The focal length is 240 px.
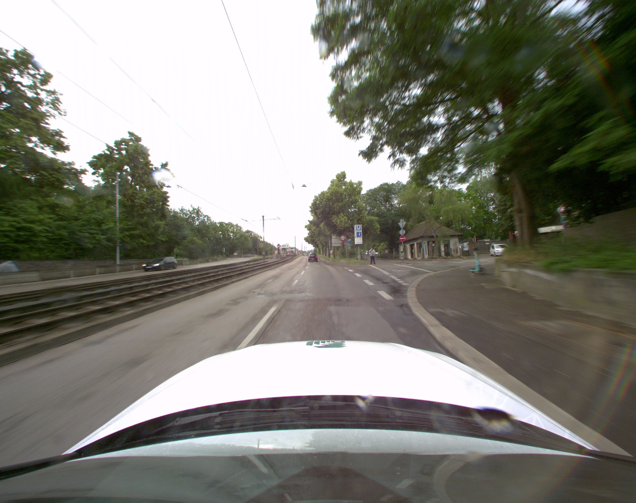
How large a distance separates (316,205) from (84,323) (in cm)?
2763

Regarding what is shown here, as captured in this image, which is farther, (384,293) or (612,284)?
(384,293)

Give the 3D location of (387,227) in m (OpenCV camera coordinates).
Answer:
(12.25, -4.26, 44.66)

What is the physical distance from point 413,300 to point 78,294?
1088 centimetres

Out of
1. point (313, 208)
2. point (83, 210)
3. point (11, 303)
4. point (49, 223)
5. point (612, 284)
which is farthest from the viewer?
point (313, 208)

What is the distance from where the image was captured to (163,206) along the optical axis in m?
32.1

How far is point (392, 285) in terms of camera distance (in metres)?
9.89

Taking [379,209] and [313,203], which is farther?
[379,209]

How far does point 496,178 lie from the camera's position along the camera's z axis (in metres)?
6.88

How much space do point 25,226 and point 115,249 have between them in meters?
8.43

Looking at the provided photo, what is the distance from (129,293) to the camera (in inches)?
337

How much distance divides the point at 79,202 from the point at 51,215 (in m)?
6.50

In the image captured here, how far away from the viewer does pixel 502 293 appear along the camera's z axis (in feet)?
22.3

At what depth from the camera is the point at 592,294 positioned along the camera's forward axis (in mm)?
4558

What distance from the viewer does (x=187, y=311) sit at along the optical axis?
6.10 metres

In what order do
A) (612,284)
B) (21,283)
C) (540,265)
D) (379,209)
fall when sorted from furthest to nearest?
(379,209) → (21,283) → (540,265) → (612,284)

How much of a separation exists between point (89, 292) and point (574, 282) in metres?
13.9

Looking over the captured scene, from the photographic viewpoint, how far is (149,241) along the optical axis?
29594 millimetres

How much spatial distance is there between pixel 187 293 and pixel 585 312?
10.5 metres

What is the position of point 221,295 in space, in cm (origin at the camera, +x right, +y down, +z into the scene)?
(-353, 158, 837)

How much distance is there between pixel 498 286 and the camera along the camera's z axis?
786 cm

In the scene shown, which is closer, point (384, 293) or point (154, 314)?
point (154, 314)

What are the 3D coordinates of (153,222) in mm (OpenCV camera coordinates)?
(-24926, -4039, 35116)
